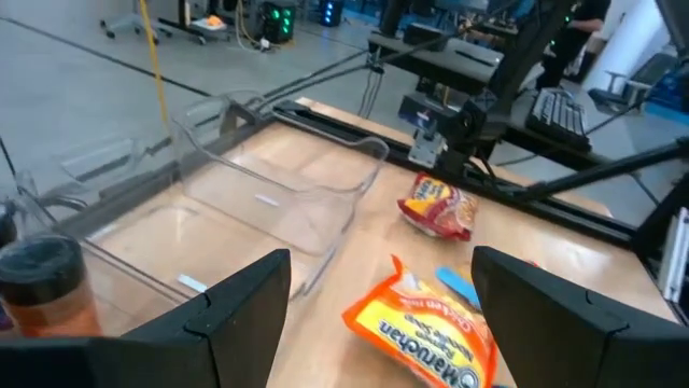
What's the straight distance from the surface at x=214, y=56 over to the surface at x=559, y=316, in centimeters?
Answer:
roughly 412.2 centimeters
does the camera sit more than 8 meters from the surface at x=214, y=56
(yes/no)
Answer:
no
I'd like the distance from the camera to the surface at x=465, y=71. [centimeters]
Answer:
roughly 93.7 centimeters
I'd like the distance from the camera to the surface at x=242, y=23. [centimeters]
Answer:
roughly 422.9 centimeters
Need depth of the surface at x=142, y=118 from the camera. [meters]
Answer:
roughly 2.284 meters
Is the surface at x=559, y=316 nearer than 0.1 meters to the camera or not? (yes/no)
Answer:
yes
